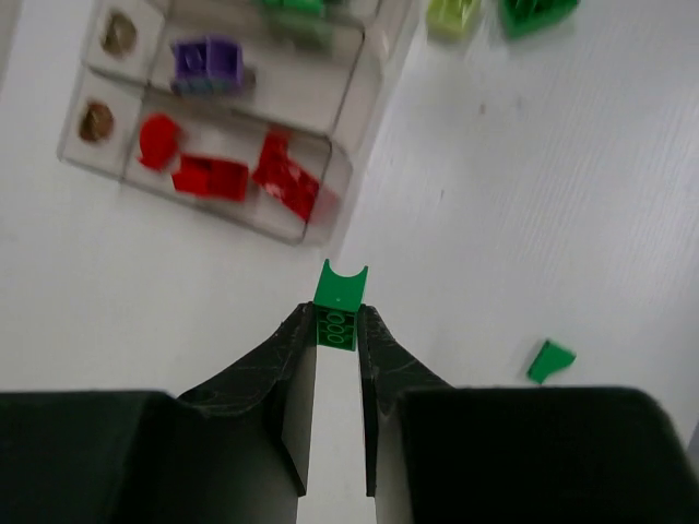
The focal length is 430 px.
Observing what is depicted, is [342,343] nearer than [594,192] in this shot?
Yes

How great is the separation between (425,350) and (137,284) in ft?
0.91

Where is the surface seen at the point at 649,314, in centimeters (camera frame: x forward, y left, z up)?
(29.6, -20.8, -3.3)

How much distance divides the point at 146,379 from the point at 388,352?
0.38m

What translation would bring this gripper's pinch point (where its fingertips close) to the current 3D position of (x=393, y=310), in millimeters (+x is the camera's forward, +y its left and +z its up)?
(194, -39, -18)

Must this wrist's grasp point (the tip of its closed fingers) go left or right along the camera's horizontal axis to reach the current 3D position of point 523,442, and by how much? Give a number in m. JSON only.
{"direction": "right", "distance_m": 0.018}

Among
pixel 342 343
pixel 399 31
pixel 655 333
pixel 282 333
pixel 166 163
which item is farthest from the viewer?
pixel 166 163

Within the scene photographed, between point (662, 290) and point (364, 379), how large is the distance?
0.30m

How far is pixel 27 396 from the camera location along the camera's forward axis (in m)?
0.03

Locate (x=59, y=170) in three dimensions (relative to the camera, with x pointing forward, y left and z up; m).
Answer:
(0.431, 0.299, 0.099)

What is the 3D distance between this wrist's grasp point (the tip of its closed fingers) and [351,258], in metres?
0.20

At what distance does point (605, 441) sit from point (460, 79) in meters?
0.34

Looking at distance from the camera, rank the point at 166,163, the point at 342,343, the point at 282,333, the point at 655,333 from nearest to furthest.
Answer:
the point at 282,333 → the point at 342,343 → the point at 655,333 → the point at 166,163

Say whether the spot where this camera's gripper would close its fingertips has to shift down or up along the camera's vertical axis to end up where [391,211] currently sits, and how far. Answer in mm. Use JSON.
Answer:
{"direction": "up", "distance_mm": 62}

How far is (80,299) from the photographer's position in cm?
42.5

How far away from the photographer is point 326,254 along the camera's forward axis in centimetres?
35.8

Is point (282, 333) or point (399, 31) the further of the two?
point (399, 31)

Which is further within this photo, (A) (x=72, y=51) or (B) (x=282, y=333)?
(A) (x=72, y=51)

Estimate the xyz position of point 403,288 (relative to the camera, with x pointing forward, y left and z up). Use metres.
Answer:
(0.341, -0.040, -0.016)

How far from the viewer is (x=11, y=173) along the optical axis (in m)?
0.45

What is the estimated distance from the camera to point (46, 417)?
0.03 m

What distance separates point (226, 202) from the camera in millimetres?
382

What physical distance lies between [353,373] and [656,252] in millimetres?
299

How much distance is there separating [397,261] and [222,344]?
0.17 m

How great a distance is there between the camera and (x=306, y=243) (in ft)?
1.19

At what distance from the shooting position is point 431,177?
335 mm

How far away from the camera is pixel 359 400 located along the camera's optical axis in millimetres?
71
